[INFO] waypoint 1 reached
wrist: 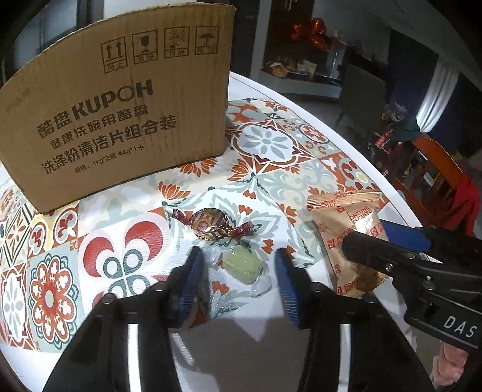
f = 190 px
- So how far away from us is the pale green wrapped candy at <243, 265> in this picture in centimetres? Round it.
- About 12 centimeters
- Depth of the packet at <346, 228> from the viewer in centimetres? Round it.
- About 11 centimeters
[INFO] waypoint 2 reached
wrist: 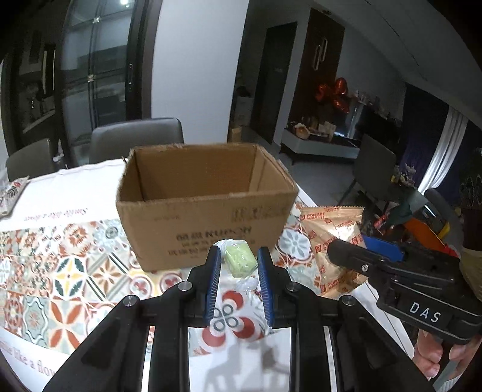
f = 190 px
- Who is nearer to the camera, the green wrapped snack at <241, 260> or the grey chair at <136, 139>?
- The green wrapped snack
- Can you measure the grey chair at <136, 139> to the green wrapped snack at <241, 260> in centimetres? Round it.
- About 63 centimeters
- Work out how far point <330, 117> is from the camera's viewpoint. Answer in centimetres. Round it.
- About 222 centimeters
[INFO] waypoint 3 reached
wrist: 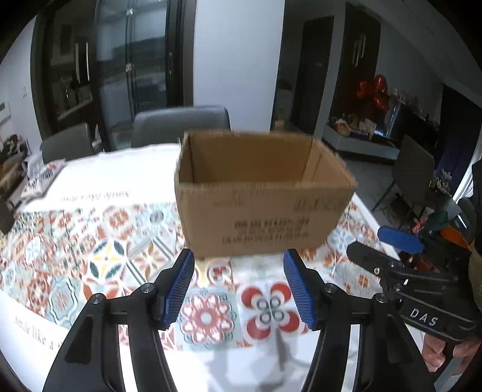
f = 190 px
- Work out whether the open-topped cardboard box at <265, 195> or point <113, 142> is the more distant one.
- Point <113, 142>
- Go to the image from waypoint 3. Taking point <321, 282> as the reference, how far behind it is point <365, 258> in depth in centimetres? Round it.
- About 3 centimeters
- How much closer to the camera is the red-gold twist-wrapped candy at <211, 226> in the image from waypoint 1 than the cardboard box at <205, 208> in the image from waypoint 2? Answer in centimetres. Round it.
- 8 centimeters
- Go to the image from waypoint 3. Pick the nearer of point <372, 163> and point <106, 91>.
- Point <106, 91>
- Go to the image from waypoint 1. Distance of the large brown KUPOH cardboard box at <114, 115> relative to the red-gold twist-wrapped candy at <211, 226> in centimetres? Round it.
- About 11 centimeters
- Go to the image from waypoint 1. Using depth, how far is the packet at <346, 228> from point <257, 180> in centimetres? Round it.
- About 9 centimeters
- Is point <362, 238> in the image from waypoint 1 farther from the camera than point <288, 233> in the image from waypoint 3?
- No
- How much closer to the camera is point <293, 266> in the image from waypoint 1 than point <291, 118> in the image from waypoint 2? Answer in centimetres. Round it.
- 218 centimeters
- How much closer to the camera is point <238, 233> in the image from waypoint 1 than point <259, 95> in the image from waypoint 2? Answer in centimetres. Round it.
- 280 centimeters
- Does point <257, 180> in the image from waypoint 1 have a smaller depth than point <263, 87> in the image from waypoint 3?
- Yes
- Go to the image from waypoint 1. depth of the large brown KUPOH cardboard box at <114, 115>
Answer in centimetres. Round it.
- About 10 centimeters
